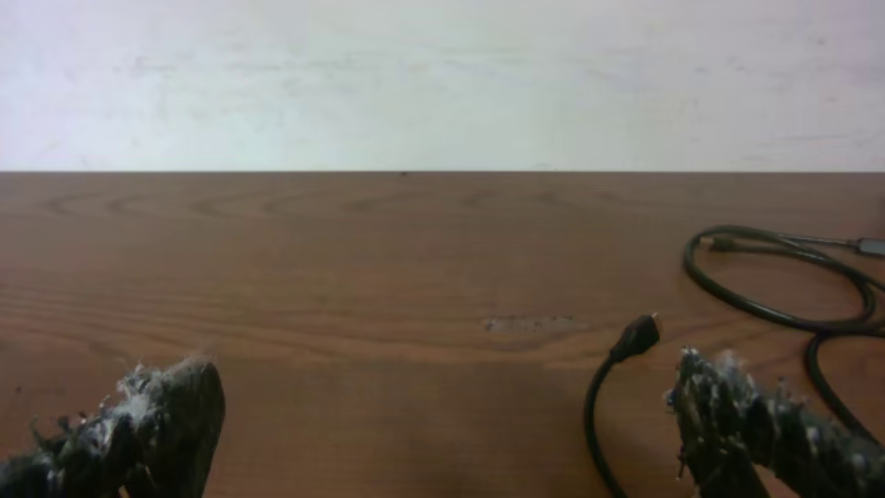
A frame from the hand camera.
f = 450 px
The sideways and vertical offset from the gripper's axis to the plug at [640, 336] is 14.7 cm to the right and 12.4 cm down.
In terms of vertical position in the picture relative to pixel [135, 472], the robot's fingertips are further up.
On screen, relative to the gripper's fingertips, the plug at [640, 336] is higher.
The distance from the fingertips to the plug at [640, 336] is 27.7 cm.
